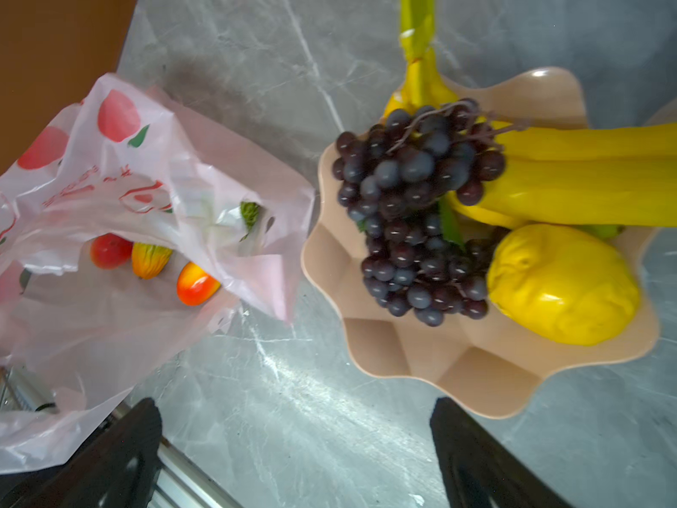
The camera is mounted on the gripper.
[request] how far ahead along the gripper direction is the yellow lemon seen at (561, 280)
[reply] It's 86mm.
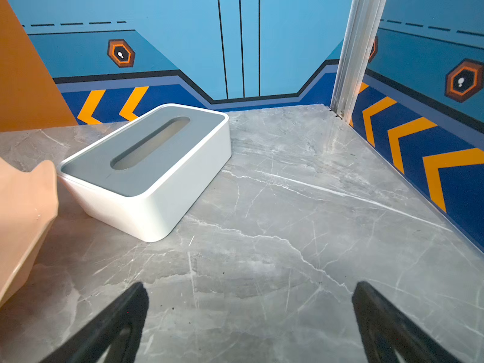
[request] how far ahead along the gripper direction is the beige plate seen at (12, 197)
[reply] It's 118mm.
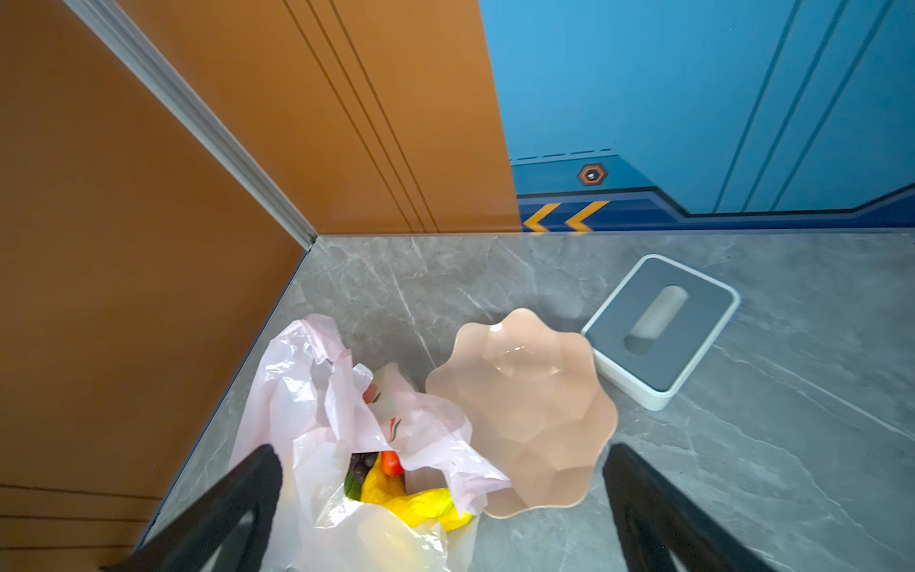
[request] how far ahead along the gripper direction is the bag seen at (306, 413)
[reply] It's 186mm.
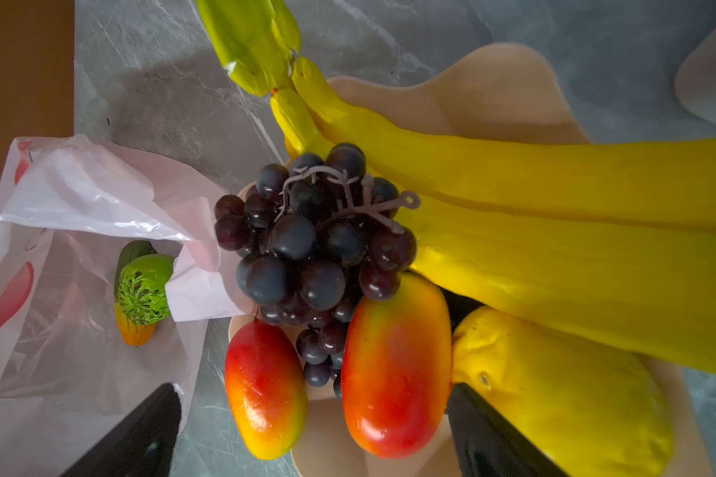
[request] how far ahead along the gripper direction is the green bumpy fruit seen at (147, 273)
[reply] It's 190mm.
